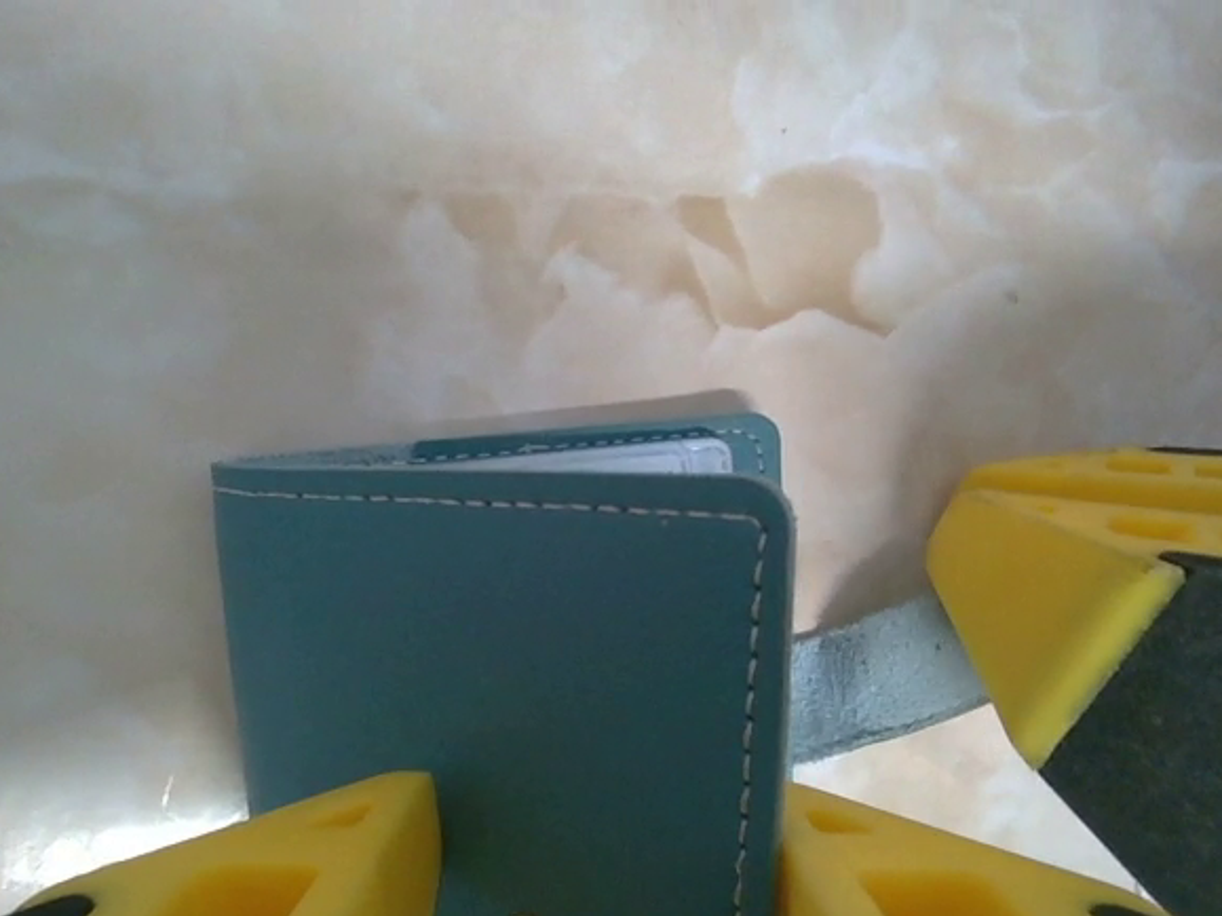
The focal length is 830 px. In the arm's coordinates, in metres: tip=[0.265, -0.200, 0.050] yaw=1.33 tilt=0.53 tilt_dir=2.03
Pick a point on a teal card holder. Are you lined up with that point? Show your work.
Teal card holder: pixel (558, 642)
Where the gripper would land: (590, 816)
Gap right in the picture ≈ -0.008 m
Gap up in the picture ≈ 0.024 m
Picture right, in the arm's axes = (cos(yaw), sin(yaw)) = (cos(1.33), sin(1.33)) = (0.238, 0.971)
Picture up, in the arm's axes = (-sin(yaw), cos(yaw)) = (-0.971, 0.238)
Move = gap right × picture right + gap up × picture up = -0.008 × (0.238, 0.971) + 0.024 × (-0.971, 0.238) = (-0.025, -0.002) m
Goal = tip + move = (0.265, -0.200) + (-0.025, -0.002) = (0.240, -0.202) m
Distance to move = √((-0.025)² + (-0.002)²) = 0.025 m
Lined up (within 0.02 m)? 0.025 ≥ 0.02, so no
